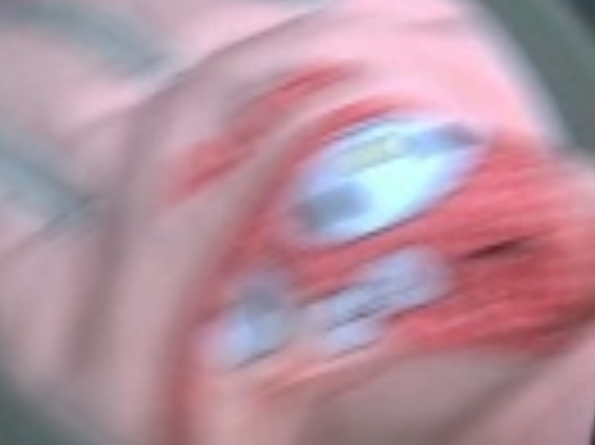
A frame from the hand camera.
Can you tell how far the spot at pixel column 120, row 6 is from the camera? 16.8 centimetres
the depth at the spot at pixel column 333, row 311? 14.4 centimetres
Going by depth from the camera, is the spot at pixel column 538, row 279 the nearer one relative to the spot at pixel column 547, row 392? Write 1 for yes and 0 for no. 0
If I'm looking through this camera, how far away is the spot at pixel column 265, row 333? 14.3 centimetres
